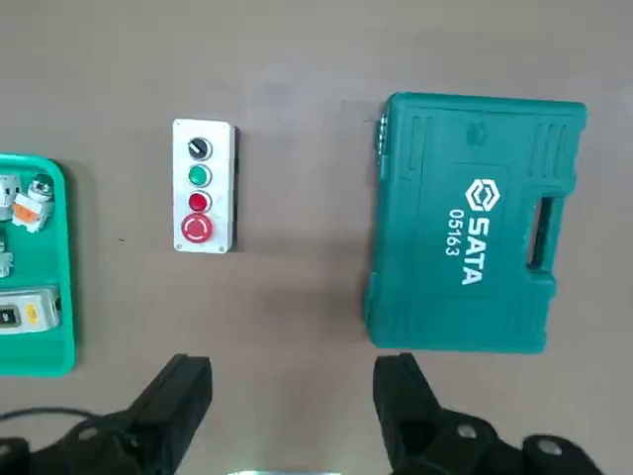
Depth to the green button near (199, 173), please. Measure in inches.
18.8
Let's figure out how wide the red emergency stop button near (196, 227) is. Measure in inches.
1.5
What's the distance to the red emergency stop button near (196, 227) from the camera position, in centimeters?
48.7
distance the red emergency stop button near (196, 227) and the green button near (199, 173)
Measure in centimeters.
6.7
